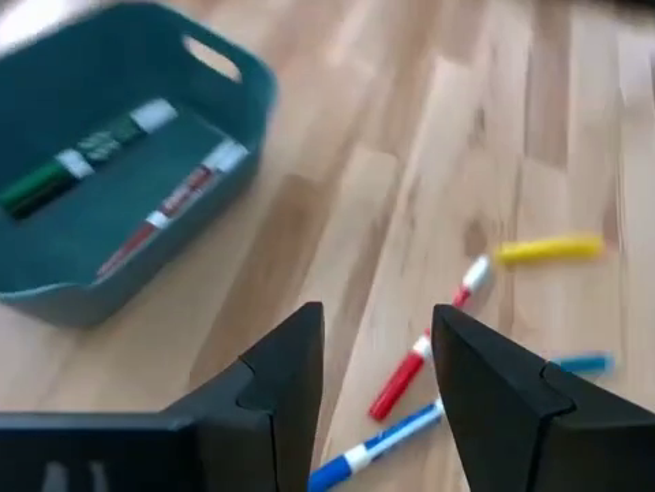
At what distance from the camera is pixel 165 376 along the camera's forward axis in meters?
0.26

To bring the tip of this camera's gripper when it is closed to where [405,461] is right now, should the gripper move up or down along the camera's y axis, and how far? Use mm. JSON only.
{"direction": "down", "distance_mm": 101}

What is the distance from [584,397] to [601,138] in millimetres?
417

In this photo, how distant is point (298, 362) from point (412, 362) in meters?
0.21

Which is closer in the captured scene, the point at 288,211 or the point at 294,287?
the point at 294,287

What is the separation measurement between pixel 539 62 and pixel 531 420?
481 mm

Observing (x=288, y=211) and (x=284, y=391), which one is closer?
(x=284, y=391)

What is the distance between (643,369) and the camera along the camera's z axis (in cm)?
28.4

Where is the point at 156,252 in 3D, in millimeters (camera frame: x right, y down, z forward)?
(-100, 4, 263)

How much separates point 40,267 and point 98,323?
0.06 metres

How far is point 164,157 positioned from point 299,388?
0.978ft

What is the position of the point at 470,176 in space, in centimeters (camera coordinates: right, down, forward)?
(11.7, -5.6, 35.7)

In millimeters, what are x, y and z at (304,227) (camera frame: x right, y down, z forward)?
(-16, -13, 318)

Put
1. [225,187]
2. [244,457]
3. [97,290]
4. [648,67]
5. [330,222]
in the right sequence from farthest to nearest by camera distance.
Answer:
[648,67] → [330,222] → [225,187] → [97,290] → [244,457]

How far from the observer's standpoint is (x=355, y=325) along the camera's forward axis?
0.28m

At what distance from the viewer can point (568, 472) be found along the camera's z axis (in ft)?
0.17

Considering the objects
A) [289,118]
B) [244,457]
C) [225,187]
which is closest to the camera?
[244,457]

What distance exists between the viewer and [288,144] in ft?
1.17

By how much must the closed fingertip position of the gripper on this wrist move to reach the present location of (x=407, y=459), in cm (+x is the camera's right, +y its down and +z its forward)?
(3.1, 10.1, 13.7)

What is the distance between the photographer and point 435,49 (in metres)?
0.44

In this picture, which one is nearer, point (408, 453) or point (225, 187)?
point (408, 453)

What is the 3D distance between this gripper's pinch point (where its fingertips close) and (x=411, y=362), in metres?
0.17

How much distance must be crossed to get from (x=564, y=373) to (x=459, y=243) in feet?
0.86

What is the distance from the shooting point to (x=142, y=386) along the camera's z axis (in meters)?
0.26

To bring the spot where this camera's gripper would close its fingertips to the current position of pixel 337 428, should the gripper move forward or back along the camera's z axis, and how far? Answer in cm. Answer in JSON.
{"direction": "forward", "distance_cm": 14.3}

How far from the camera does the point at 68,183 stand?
0.31m

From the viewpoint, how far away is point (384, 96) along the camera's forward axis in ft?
1.30
